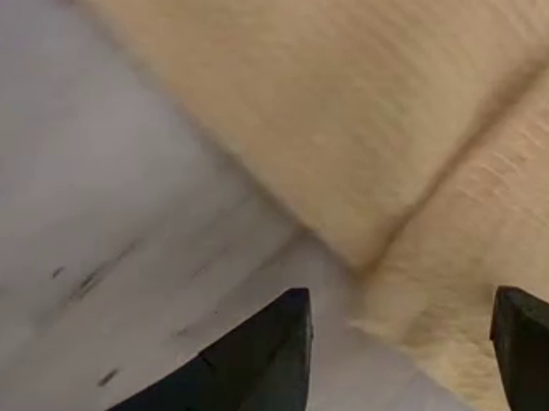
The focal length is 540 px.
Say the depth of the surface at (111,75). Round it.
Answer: about 4 inches
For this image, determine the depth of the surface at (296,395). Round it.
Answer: about 3 inches
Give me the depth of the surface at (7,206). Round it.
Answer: about 5 inches
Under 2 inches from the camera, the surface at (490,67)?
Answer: no
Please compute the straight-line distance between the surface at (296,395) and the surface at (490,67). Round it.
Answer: about 3 inches
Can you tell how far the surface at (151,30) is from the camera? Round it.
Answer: about 4 inches
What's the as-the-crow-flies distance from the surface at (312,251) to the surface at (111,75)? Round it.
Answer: about 2 inches
